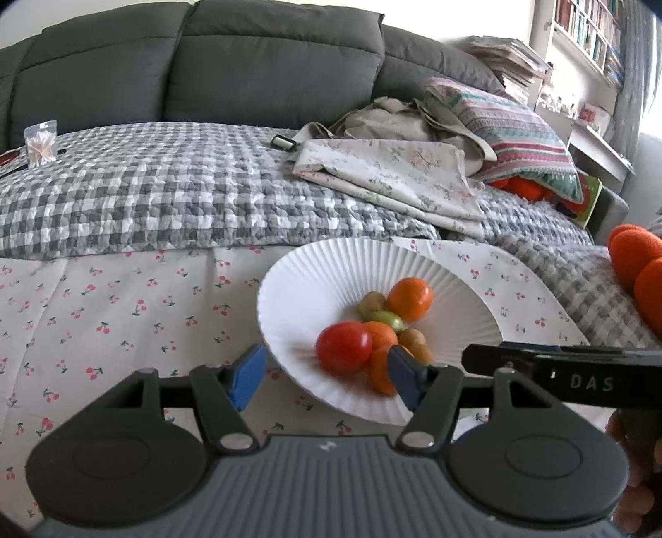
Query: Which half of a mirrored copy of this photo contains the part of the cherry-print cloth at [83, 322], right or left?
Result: right
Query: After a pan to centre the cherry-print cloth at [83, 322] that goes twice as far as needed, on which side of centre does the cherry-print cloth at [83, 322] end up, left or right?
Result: right
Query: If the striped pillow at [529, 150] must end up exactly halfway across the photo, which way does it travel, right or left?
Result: left
